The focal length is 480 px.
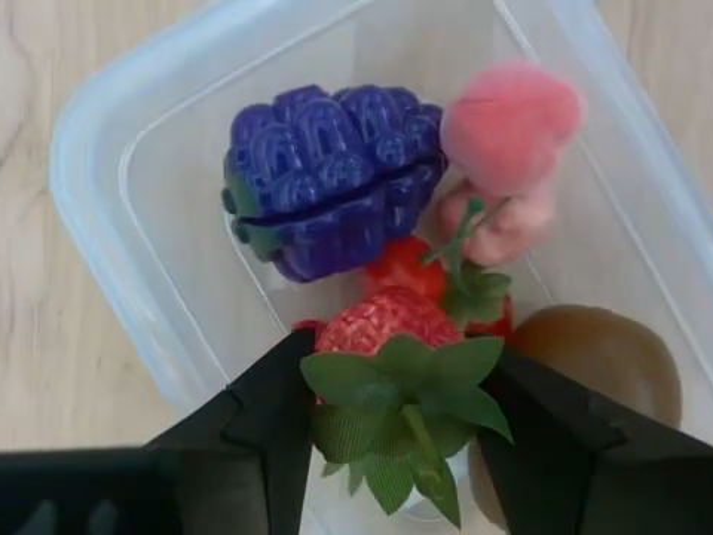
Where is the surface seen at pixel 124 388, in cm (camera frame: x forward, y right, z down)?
(15.0, -7.3, 3.8)

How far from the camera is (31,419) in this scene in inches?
5.81

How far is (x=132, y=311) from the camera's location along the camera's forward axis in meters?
0.15

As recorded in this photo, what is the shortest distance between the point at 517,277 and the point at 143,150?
128mm

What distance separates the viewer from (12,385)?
147mm

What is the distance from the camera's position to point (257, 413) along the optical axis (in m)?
0.07

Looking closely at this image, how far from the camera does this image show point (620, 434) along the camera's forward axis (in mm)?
60

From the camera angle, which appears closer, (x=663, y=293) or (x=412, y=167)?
(x=412, y=167)

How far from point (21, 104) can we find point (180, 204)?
5.8 cm

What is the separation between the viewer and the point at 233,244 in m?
0.15

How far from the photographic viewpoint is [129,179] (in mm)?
151

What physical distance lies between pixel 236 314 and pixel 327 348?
68 mm

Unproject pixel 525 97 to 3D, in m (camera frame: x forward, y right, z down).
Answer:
(0.109, 0.038, -0.038)

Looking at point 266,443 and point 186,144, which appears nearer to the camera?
point 266,443

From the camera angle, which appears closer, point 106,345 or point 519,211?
point 519,211

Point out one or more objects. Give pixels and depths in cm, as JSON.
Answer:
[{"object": "pink fruit", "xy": [514, 127], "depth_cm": 11.0}, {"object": "red strawberry", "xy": [381, 321], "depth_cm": 9.4}, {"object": "brown round fruit", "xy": [605, 364], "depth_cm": 11.3}, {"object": "small red fruit", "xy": [406, 274], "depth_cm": 12.9}]

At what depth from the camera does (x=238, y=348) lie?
15.2cm
